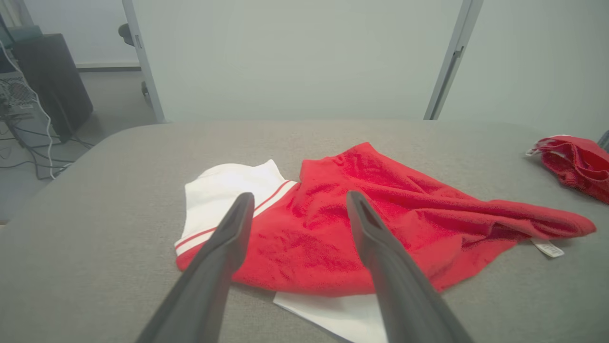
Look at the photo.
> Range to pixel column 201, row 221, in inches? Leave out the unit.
10.6
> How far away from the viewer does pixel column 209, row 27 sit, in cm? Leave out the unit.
67.3
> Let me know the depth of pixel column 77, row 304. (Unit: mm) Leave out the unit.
205
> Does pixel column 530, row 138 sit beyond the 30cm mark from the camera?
yes
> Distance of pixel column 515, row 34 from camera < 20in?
no
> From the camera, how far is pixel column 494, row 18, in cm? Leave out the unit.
71.1
